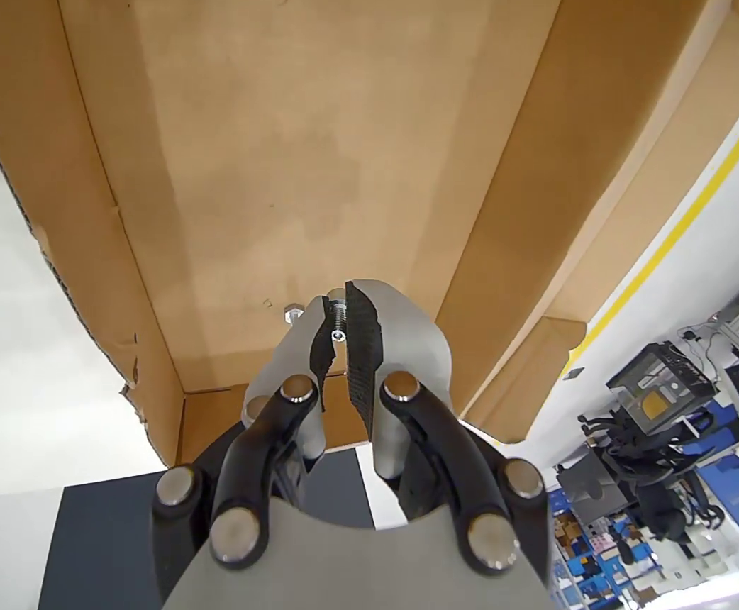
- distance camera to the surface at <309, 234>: 0.20 meters.
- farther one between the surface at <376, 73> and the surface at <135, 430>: The surface at <135, 430>.
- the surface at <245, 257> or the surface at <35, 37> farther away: The surface at <245, 257>.
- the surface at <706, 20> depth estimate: 0.11 meters.
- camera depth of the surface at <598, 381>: 2.46 meters.
